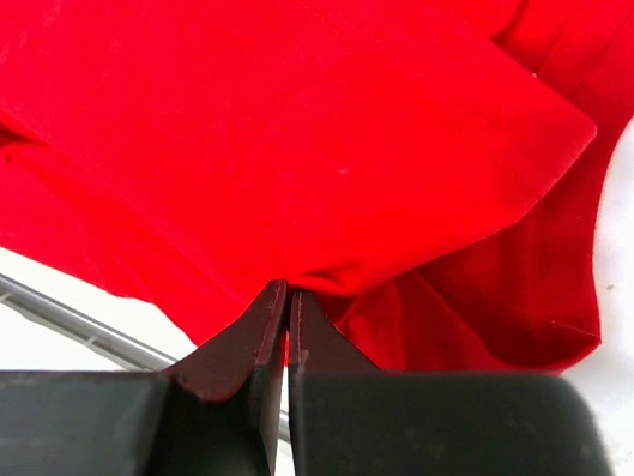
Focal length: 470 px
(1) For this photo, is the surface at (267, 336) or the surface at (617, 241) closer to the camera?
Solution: The surface at (267, 336)
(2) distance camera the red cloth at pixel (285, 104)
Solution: 16.5cm
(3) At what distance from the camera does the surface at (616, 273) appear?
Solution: 15.1cm
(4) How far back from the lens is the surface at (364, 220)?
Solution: 16.6cm
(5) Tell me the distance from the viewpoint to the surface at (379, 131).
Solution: 15.5cm
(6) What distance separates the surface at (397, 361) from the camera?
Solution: 16.6cm
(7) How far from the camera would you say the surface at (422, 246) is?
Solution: 15.6cm
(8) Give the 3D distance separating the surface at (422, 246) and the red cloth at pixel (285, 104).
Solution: 6.8cm
